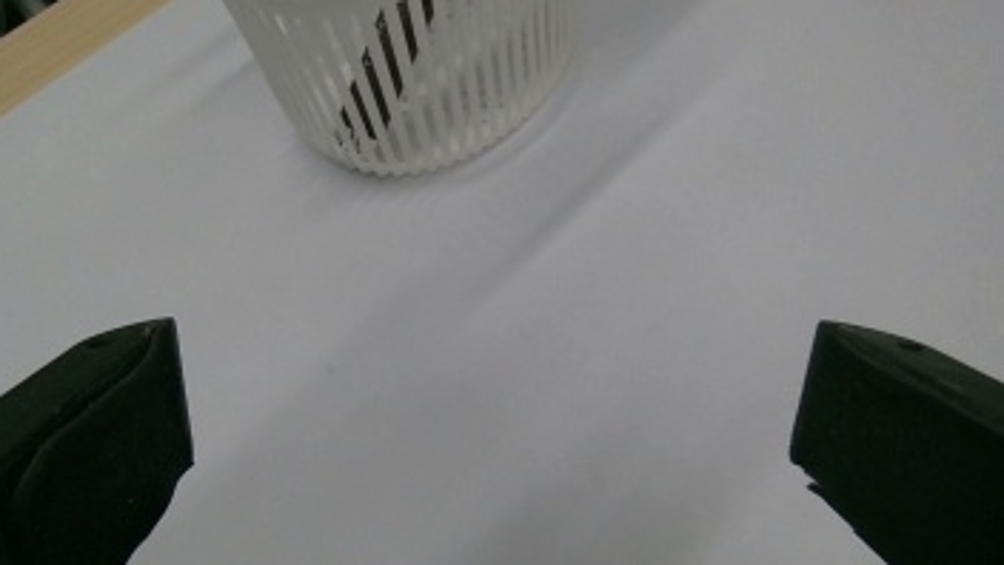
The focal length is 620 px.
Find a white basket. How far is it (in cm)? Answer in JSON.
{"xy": [409, 75], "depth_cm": 19.8}
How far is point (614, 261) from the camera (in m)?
0.220
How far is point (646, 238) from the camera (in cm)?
22.2
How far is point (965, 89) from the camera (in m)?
0.230
